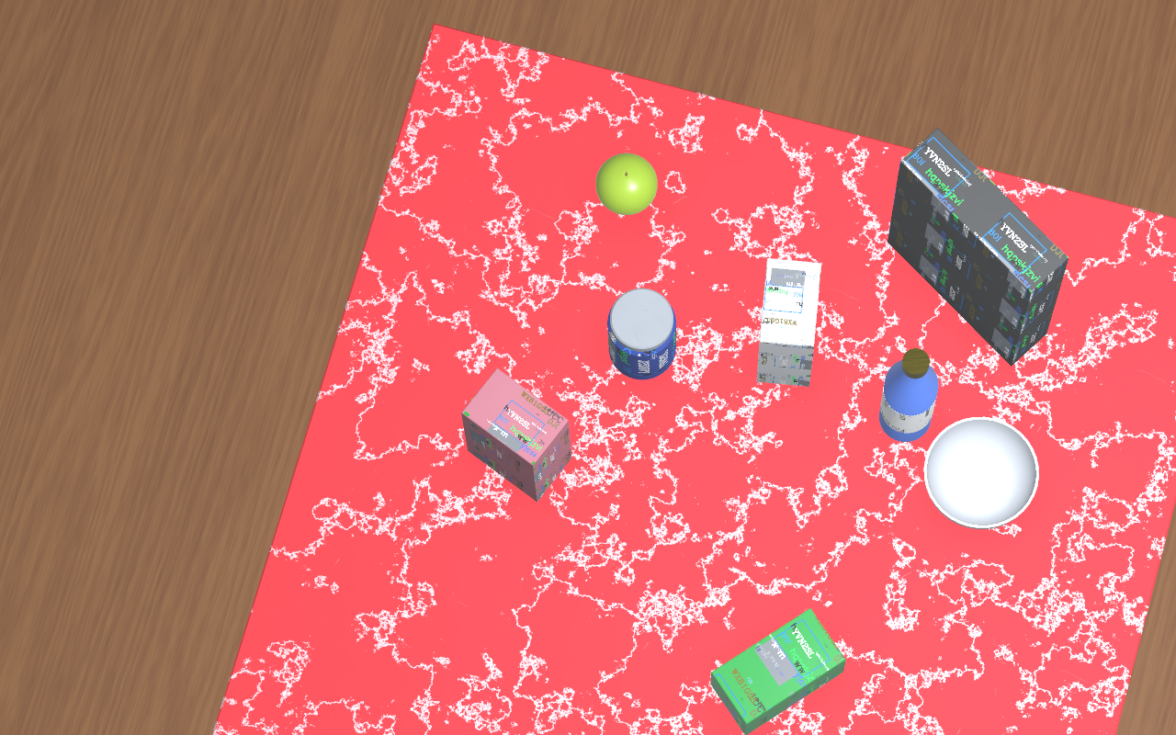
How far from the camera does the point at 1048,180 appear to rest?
6114mm

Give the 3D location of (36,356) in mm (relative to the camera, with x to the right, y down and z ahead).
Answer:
(-754, -16, 6071)

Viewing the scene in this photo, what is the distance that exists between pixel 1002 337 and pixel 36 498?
1589 mm

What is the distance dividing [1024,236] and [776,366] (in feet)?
1.16

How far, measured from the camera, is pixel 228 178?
20.129 ft

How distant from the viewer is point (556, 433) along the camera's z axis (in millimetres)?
4891

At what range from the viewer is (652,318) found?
195.61 inches

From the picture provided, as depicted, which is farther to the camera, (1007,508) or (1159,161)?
(1159,161)

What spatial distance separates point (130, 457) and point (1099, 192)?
137.7cm

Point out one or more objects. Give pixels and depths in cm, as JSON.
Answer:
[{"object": "bottle", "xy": [909, 397], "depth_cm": 490.1}]

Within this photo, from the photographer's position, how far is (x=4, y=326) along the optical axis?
608.3 centimetres

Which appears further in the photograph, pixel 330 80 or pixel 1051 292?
pixel 330 80

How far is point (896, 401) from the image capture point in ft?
16.14

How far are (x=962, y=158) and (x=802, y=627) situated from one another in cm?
55.1

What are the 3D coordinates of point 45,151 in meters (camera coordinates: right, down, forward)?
(-0.752, -0.300, 6.151)

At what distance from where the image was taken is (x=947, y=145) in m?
4.84

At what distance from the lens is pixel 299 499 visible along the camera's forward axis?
504.8 centimetres
